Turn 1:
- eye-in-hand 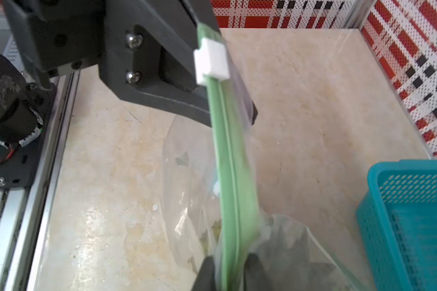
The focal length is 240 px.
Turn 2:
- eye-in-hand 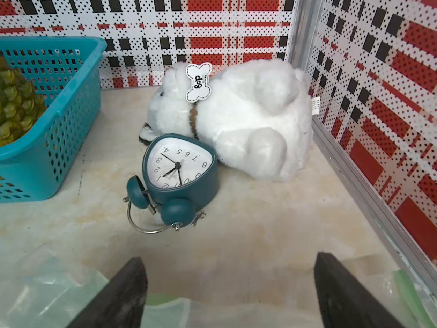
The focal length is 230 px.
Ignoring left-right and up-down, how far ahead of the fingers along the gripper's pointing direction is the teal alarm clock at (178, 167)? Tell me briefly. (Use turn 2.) 0.168 m in the pointing direction.
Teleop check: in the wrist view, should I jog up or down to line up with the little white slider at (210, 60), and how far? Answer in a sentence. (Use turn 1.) Jog 0.073 m up.
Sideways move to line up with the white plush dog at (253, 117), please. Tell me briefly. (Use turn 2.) 0.027 m right, more or less.
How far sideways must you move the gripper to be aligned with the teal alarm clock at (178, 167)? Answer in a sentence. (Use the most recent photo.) I'd say 0.060 m left.
